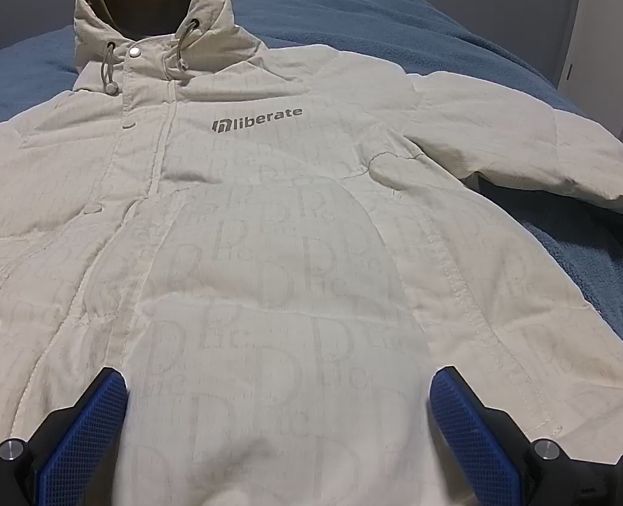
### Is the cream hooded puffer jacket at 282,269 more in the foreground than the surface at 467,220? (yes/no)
yes

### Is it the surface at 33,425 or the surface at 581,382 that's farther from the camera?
Of the surface at 33,425 and the surface at 581,382, the one farther from the camera is the surface at 581,382.

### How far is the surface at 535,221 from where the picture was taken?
The camera is separated from the surface at 535,221 by 24.6 centimetres.

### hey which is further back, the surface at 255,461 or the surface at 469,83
Out of the surface at 255,461 and the surface at 469,83, the one further from the camera is the surface at 469,83.

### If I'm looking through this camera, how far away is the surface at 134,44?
From the look of it, the surface at 134,44 is 36.7 centimetres from the camera.

